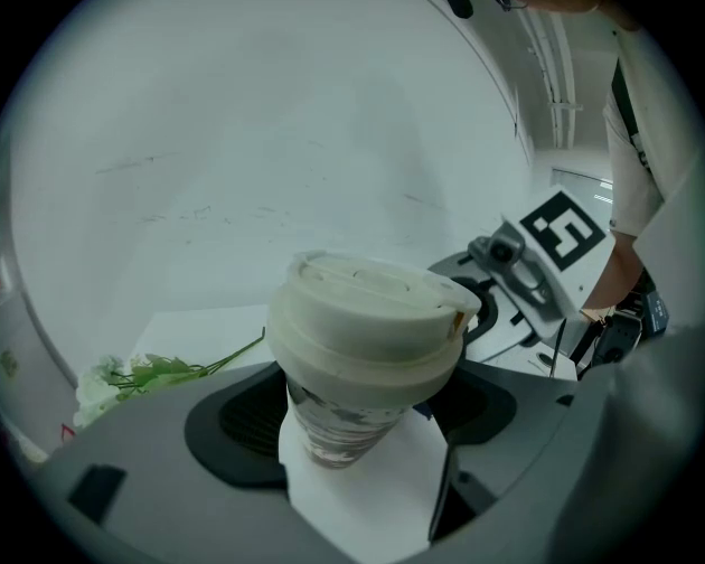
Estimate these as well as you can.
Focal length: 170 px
So how far away from us is the spot at pixel (398, 151) in this picture?
a. 16.2 inches b. 33.0 inches
Answer: a.
How far apart are the spot at pixel (406, 207) and the spot at pixel (442, 224) in real space, point to point?
a. 5.7 inches b. 12.9 inches c. 19.4 inches d. 8.6 inches
Answer: d.
What depth would a depth sensor at the camera report for the spot at pixel (406, 207)?
a. 19.6 inches b. 35.2 inches c. 63.0 inches
Answer: a.
Guess how far the spot at pixel (276, 252) is from the lens.
a. 14.7 inches b. 55.0 inches c. 22.8 inches d. 35.4 inches
Answer: a.
Which of the spot at pixel (416, 250) and the spot at pixel (278, 194) is at the greater distance from the camera?
a. the spot at pixel (416, 250) b. the spot at pixel (278, 194)
Answer: a.
Say the depth of the spot at pixel (197, 238).
a. 3.1 inches b. 1.7 inches c. 5.8 inches d. 10.7 inches
Answer: d.
